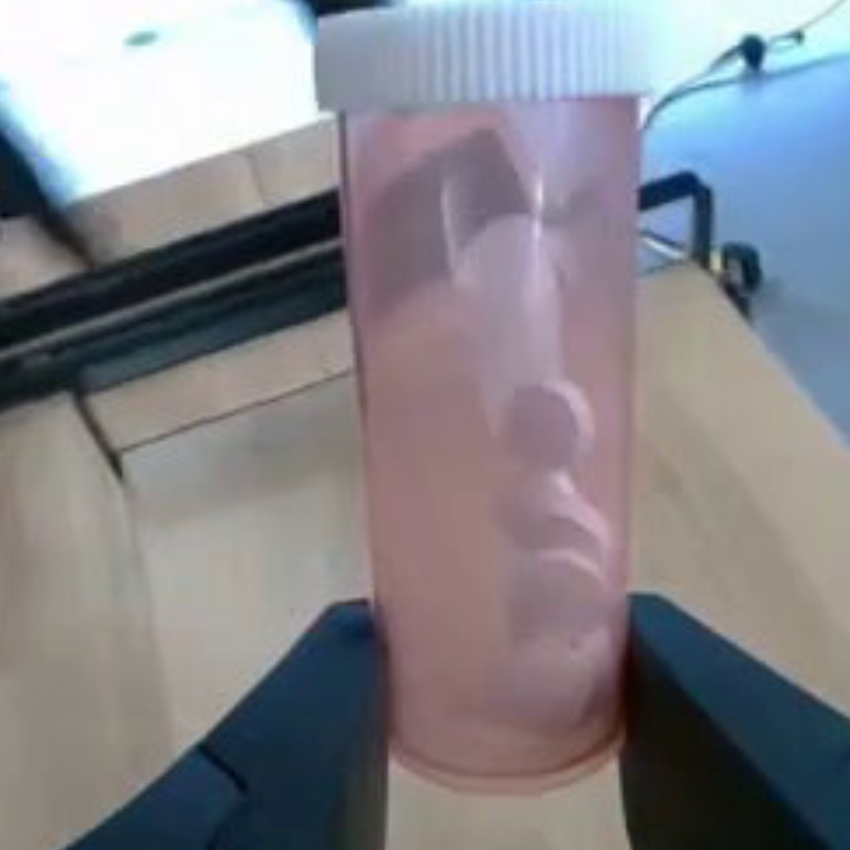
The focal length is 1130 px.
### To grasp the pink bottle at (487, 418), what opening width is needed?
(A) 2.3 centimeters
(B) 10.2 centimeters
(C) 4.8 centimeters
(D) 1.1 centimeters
(A)

